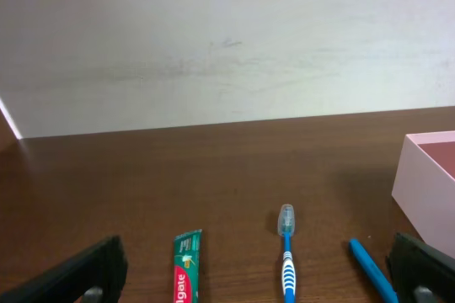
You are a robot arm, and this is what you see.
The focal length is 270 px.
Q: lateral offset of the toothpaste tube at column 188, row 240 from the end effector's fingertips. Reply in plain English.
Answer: That's 3 inches left.
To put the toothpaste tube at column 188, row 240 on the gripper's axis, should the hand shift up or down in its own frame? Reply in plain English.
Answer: It's down in the gripper's frame.
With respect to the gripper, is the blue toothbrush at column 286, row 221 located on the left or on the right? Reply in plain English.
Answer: Right, that's it.
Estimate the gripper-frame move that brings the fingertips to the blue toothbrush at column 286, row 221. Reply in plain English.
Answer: The gripper should go 1 inch right, 6 inches down and 7 inches forward.
